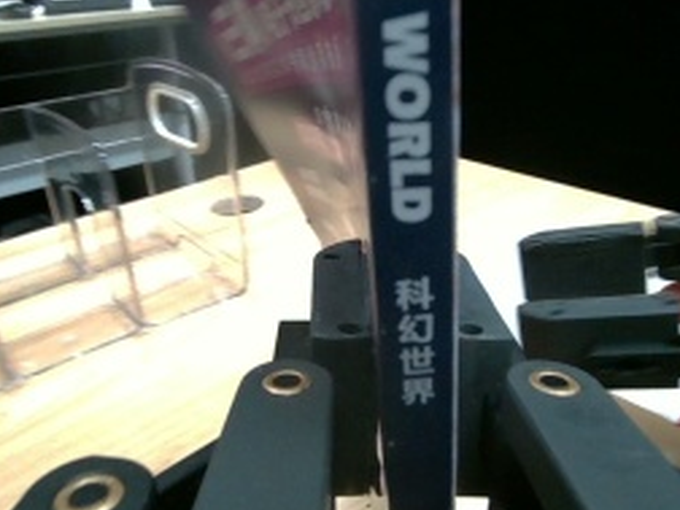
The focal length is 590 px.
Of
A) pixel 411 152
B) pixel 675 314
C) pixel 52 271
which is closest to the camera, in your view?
pixel 411 152

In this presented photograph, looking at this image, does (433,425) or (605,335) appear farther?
(605,335)

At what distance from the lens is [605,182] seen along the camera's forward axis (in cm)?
138.7

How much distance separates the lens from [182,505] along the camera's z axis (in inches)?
2.51

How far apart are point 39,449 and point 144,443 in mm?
53

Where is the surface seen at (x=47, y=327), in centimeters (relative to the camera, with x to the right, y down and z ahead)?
(-19.3, 4.8, 38.1)

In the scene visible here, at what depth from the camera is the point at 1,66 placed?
67.91 inches

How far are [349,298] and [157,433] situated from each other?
23.9cm

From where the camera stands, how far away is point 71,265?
0.46 metres

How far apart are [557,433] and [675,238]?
0.15 m

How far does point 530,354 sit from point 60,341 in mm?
311

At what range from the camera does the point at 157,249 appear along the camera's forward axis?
1.574 feet

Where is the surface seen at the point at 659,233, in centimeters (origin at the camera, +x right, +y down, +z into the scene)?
(10.1, -0.7, 18.7)

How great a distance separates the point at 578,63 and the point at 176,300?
1.25 m

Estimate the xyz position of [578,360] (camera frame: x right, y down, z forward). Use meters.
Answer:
(0.061, 0.027, 0.150)

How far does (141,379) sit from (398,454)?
0.30 metres

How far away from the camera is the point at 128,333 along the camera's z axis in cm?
37.2

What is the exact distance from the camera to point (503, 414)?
7.0 centimetres

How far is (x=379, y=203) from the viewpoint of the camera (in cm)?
5.5

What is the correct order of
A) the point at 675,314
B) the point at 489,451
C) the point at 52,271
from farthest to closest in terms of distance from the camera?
the point at 52,271, the point at 675,314, the point at 489,451

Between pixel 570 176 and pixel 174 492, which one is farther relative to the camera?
pixel 570 176

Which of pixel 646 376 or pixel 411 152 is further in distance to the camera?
pixel 646 376

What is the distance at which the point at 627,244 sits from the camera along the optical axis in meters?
0.18
